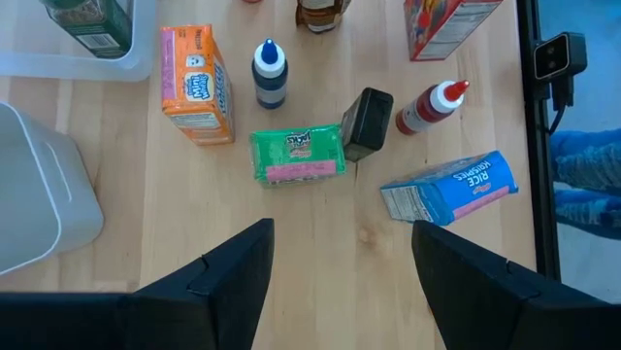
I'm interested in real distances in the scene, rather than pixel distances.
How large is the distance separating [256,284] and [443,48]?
0.375 m

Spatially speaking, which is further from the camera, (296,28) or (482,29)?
(482,29)

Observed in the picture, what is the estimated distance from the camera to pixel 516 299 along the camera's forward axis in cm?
5.8

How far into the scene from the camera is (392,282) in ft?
1.204

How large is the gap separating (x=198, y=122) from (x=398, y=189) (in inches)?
7.80

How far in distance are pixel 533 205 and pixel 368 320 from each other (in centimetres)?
26.3

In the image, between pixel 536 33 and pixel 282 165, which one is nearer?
pixel 282 165

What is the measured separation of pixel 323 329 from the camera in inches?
13.84

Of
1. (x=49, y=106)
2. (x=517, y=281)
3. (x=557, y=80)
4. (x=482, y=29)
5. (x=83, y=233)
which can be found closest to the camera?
(x=517, y=281)

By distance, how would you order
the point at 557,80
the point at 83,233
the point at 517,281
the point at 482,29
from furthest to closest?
the point at 482,29 → the point at 557,80 → the point at 83,233 → the point at 517,281

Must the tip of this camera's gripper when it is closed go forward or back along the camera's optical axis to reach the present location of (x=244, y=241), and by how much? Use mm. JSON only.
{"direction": "back", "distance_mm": 25}

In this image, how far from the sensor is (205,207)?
0.349 metres

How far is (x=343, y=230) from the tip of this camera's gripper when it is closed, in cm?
26.1

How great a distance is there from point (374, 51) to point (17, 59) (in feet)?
1.231

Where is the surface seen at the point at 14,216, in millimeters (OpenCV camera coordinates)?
(-308, 39, 320)

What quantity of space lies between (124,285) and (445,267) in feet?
1.159

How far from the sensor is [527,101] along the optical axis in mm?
418

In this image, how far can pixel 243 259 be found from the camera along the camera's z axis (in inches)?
2.94

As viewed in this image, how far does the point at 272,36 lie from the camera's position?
0.378 meters

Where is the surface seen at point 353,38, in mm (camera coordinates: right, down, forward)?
(50, -174, 391)

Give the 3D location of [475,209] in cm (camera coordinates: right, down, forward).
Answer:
(13.3, 2.6, 25.6)

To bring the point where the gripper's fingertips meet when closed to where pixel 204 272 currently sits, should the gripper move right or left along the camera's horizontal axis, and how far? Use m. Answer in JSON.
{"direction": "left", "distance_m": 0.033}

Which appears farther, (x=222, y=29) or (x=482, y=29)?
(x=482, y=29)

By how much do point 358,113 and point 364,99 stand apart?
14mm

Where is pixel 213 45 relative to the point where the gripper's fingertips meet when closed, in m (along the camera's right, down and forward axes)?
(-0.092, -0.128, 0.146)

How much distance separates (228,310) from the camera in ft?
0.218

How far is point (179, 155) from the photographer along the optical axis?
1.151 feet
